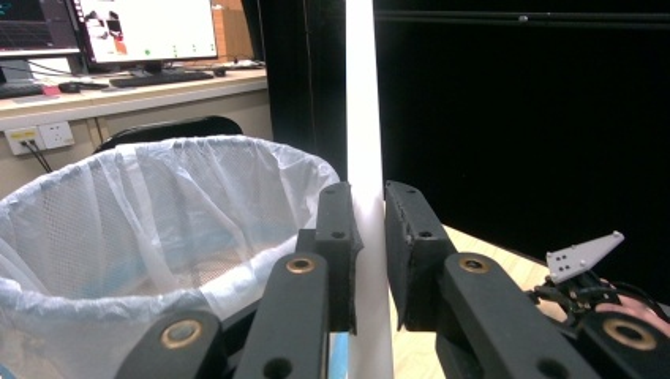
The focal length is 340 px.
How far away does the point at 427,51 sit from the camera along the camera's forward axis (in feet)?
4.310

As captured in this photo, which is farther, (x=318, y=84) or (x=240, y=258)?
(x=318, y=84)

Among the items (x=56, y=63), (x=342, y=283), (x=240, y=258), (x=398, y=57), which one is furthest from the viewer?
(x=56, y=63)

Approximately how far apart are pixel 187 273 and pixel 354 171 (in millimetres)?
344

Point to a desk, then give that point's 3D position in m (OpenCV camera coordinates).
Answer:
[187, 87], at (-0.673, -0.465, 1.552)

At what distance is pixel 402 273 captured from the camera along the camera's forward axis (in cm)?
8.3

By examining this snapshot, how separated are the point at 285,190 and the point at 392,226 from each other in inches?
9.87

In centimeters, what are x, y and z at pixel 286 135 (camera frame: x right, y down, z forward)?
(-23.5, -26.7, 167.0)

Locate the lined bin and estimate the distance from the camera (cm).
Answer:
(149, 221), 34.4 cm

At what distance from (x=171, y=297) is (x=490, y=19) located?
1.302m

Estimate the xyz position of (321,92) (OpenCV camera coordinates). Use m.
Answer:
(-0.064, -0.455, 1.601)

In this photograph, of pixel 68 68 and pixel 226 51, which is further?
pixel 226 51

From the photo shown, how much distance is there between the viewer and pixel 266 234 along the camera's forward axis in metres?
0.384

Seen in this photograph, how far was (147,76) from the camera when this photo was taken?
163.6 centimetres

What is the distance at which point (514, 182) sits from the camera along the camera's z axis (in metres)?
1.263

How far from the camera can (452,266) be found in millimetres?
70

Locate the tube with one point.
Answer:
[361,119]

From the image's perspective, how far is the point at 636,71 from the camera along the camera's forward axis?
94.9cm

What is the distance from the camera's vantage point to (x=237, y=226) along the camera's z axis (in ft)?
1.263

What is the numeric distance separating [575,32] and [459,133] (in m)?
0.470
